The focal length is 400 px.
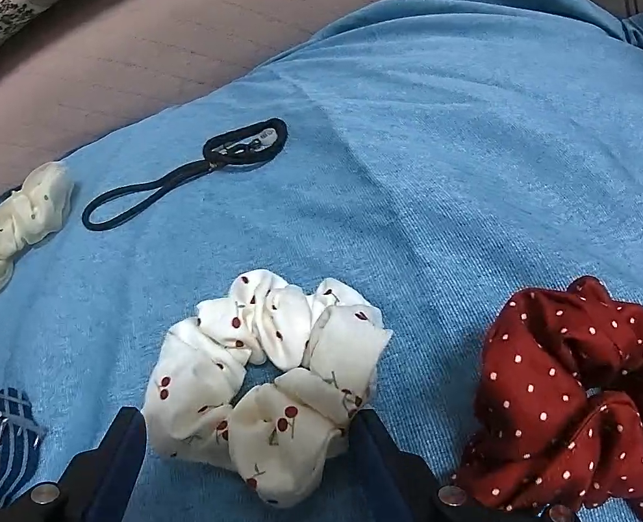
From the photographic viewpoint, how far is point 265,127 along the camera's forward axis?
259 mm

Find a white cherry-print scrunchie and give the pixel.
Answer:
(273, 376)

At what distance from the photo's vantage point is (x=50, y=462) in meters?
0.14

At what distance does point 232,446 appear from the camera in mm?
110

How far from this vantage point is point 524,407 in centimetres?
8.5

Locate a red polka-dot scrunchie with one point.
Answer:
(591, 387)

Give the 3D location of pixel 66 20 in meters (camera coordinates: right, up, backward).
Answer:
(-0.269, 0.292, -0.329)

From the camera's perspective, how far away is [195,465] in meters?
0.13

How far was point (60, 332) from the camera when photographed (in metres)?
0.19

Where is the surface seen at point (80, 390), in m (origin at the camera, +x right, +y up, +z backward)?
(-0.117, -0.062, -0.162)

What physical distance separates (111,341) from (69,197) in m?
0.17

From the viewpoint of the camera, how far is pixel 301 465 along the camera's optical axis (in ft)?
0.33

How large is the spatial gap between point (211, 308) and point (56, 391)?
107 mm

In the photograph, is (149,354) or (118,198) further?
(118,198)

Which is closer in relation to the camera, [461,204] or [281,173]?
[461,204]

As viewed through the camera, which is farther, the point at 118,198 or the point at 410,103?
the point at 118,198

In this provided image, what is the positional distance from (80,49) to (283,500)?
47.8 cm

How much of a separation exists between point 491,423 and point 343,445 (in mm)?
43

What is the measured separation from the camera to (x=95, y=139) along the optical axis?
0.42 m
